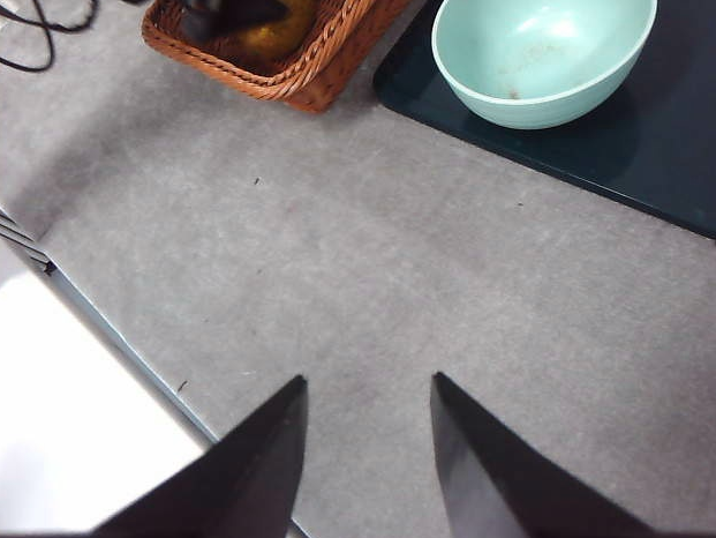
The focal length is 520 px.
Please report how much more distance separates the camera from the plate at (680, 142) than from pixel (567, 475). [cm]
21.3 centimetres

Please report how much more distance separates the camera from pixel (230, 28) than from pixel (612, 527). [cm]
32.0 centimetres

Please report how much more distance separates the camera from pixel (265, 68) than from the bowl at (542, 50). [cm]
8.8 centimetres

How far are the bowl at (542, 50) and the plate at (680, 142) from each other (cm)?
10.9 centimetres

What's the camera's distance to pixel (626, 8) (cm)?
29.3 centimetres

